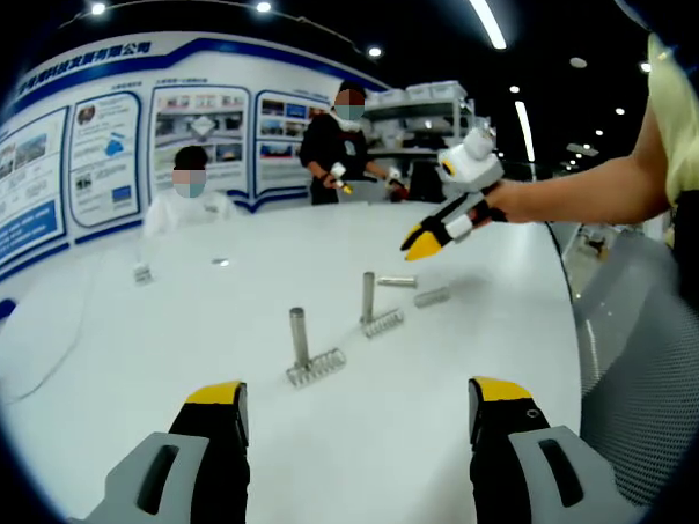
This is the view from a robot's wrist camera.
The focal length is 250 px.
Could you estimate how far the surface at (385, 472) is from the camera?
4.2 inches
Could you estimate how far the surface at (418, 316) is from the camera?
11.2 inches
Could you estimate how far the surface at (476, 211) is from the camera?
11.1 inches
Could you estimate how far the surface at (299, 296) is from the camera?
13.0 inches
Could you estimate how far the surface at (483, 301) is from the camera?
12.3 inches
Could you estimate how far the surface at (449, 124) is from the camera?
107.9 inches
